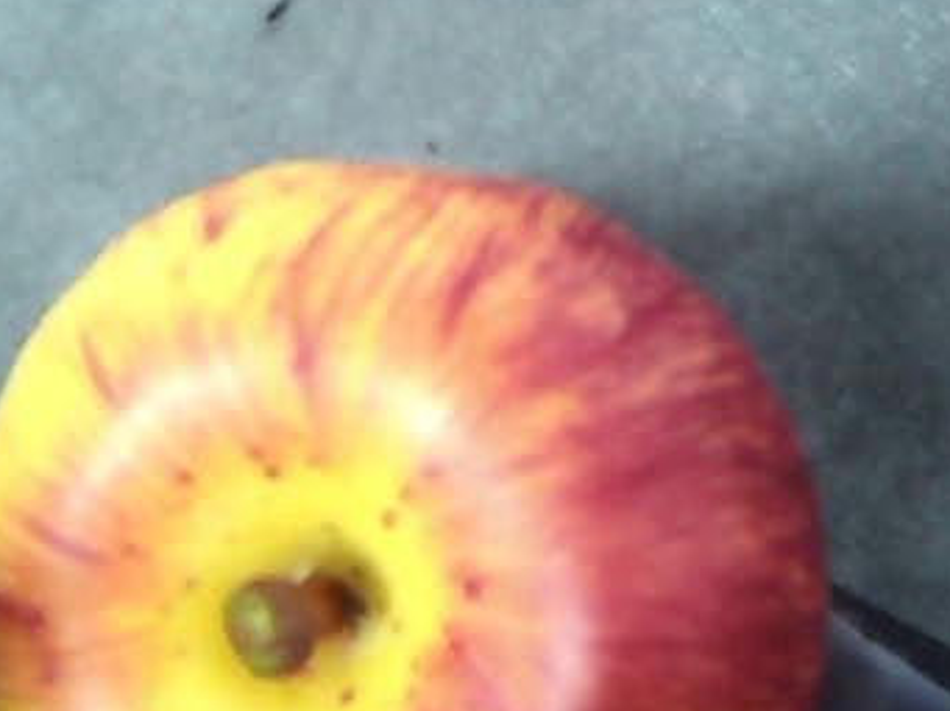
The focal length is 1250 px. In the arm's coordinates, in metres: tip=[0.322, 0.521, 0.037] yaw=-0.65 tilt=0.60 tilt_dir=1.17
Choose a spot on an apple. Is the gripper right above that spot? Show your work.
Apple: at (383, 589)
Going straight down, the gripper lands at: (363, 604)
Offset right in the picture: about 0.008 m
Offset up in the picture: about 0.000 m
Picture right, in the arm's axes = (cos(yaw), sin(yaw)) = (cos(-0.65), sin(-0.65)) = (0.796, -0.605)
Picture up, in the arm's axes = (-sin(yaw), cos(yaw)) = (0.605, 0.796)
Move = offset right * picture right + offset up * picture up = 0.008 * (0.796, -0.605) + 0.000 * (0.605, 0.796) = (0.006, -0.005) m
Target = tip + move = (0.322, 0.521) + (0.006, -0.005) = (0.328, 0.516) m
Distance to move = sqrt(0.006^2 + (-0.005)^2) = 0.008 m
Lined up (within 0.02 m)? 0.008 < 0.02, so yes
